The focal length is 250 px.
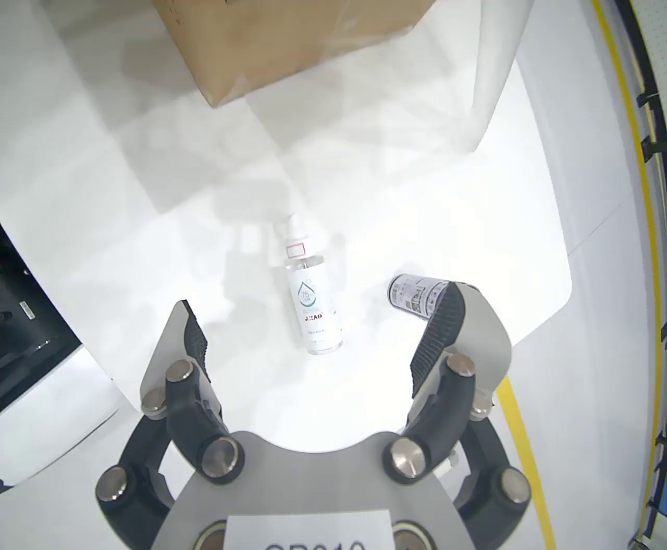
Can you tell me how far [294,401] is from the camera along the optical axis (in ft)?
0.94

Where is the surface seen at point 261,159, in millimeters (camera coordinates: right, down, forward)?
(-64, -111, 241)

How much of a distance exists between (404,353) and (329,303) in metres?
0.14

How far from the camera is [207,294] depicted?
0.25 m

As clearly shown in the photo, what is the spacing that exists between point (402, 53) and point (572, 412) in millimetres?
2267

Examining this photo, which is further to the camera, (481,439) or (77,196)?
(77,196)

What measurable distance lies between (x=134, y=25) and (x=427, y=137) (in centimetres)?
30.7

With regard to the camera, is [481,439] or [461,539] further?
[481,439]

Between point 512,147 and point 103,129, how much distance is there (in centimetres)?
45.9

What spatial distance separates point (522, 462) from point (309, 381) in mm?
1915

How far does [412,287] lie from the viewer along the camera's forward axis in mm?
255

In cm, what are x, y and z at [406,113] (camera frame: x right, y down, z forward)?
(8.9, -17.9, 27.0)

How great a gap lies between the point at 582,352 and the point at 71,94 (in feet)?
7.43

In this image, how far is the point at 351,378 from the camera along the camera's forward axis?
0.30m

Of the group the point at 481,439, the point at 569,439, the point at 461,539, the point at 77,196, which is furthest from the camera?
the point at 569,439

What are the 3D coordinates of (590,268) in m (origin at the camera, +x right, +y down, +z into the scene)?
(1.494, -0.036, 1.316)

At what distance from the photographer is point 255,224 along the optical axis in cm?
24.9

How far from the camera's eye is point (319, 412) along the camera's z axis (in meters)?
0.29

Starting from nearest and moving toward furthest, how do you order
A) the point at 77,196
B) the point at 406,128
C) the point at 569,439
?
1. the point at 77,196
2. the point at 406,128
3. the point at 569,439

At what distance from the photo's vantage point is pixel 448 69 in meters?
0.27

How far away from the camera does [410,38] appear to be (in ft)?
0.84

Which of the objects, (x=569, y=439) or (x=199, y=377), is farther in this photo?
(x=569, y=439)

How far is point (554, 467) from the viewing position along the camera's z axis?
1.53 meters
